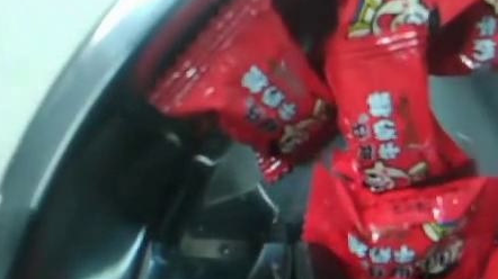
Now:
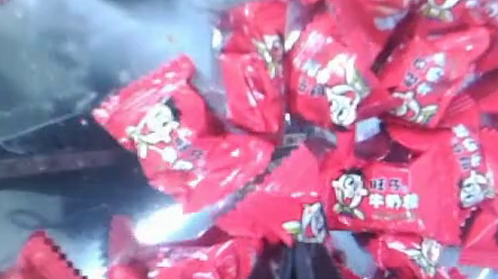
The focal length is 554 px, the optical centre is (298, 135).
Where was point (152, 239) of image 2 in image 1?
out of view
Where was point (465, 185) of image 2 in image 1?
out of view
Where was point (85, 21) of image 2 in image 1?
hidden
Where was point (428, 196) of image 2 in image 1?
out of view
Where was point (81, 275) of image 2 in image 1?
out of view
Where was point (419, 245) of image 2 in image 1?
out of view
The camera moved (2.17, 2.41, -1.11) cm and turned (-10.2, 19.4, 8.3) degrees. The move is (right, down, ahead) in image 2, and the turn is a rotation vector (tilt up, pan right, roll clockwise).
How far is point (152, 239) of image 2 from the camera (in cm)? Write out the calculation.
Match in image 1: out of view, so can't triangulate
Depth by eye: about 16.0 cm
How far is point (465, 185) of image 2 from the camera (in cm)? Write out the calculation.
Match in image 1: out of view, so can't triangulate
Depth by eye: about 15.8 cm
